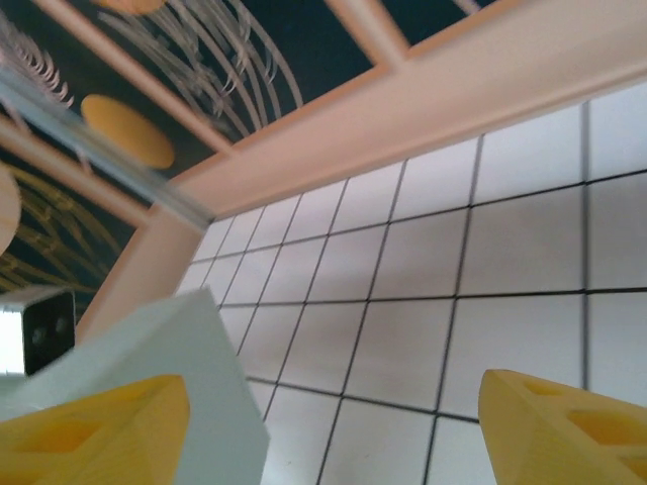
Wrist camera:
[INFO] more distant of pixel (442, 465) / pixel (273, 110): Pixel (273, 110).
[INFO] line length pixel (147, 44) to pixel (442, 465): 590 millimeters.
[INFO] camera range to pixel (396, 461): 308 millimeters.
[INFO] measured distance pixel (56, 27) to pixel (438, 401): 681 millimeters.
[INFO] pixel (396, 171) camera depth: 509 millimeters.
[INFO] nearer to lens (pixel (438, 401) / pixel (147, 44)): Pixel (438, 401).
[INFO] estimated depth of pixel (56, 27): 558 millimeters.
